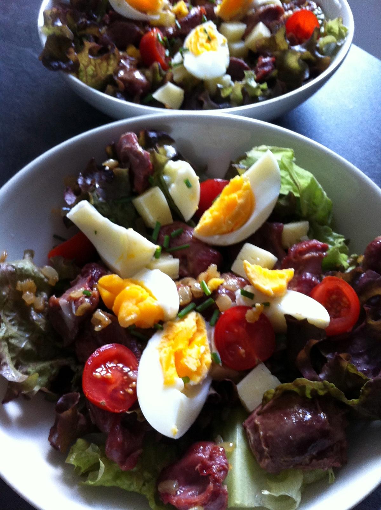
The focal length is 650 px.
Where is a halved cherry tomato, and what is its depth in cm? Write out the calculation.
Pixel: (111, 378)
Endpoints: (110, 412), (111, 343)
Span in the image = √((111 − 110)² + (412 − 343)²) = 69 px
Actual span ≈ 2.8 cm
Distance = focal length × actual span ÷ span in the image = 650 × 2.8 ÷ 69 = 26.4 cm
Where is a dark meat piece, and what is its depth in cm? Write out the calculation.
Pixel: (297, 434)
Endpoints: (246, 432), (345, 436)
Span in the image = √((345 − 246)² + (436 − 432)²) = 99 px
Actual span ≈ 3.8 cm
Distance = focal length × actual span ÷ span in the image = 650 × 3.8 ÷ 99 = 24.9 cm
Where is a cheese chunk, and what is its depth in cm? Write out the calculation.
Pixel: (252, 258)
Endpoints: (233, 262), (274, 255)
Span in the image = √((274 − 233)² + (262 − 255)²) = 42 px
Actual span ≈ 1.9 cm
Distance = focal length × actual span ÷ span in the image = 650 × 1.9 ÷ 42 = 29.4 cm
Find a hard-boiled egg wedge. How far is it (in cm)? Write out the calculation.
Pixel: (174, 374)
Endpoints: (163, 434), (189, 314)
Span in the image = √((189 − 163)² + (434 − 314)²) = 123 px
Actual span ≈ 5.0 cm
Distance = focal length × actual span ÷ span in the image = 650 × 5.0 ÷ 123 = 26.4 cm
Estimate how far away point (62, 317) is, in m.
0.279
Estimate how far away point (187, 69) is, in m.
0.379
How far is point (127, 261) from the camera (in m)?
0.292
